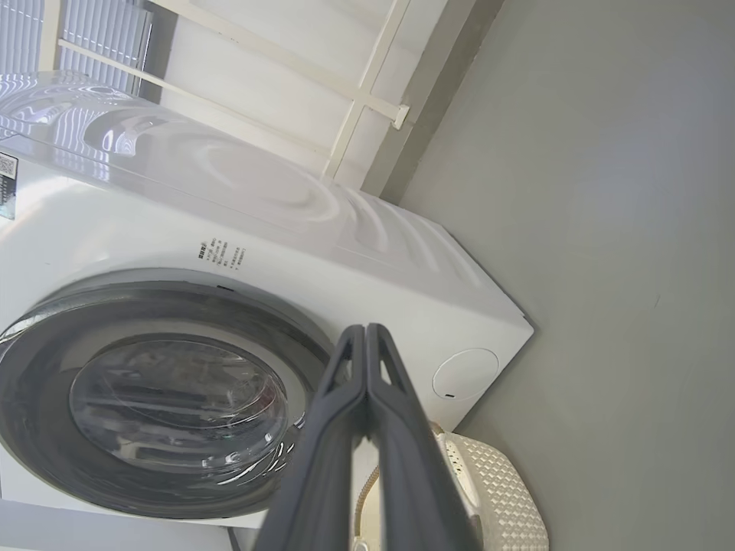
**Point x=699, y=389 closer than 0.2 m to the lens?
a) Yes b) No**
b

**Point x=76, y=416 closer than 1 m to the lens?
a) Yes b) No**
a

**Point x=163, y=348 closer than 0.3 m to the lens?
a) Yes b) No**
b

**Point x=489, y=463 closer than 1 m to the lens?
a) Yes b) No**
a

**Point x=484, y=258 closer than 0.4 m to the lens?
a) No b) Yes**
a

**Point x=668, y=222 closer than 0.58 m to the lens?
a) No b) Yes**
b

